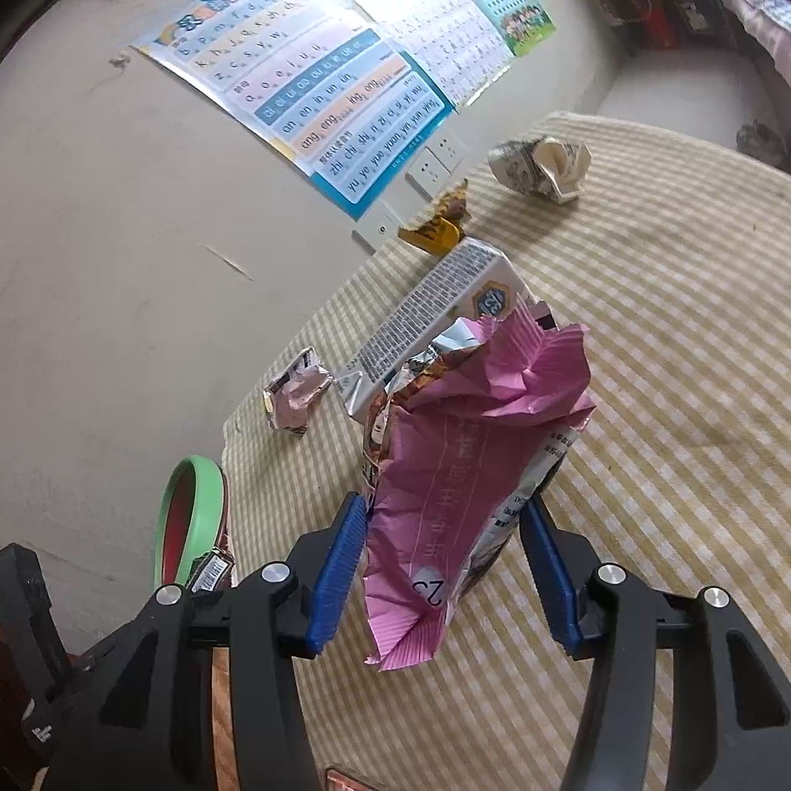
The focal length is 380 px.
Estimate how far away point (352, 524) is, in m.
0.104
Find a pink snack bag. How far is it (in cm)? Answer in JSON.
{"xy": [473, 437], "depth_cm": 10.4}
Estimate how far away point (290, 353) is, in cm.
37.4
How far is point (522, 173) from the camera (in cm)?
24.2
